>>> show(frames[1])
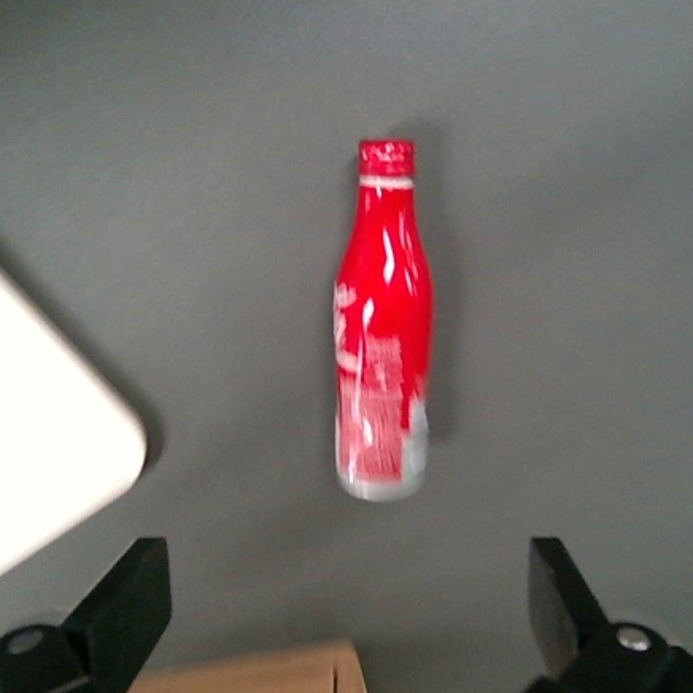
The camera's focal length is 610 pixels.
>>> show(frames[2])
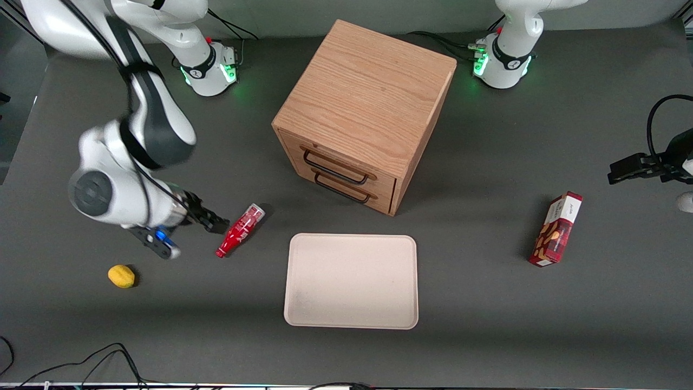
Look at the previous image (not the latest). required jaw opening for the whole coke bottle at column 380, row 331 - 53 millimetres
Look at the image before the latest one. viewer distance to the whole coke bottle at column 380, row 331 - 312 millimetres
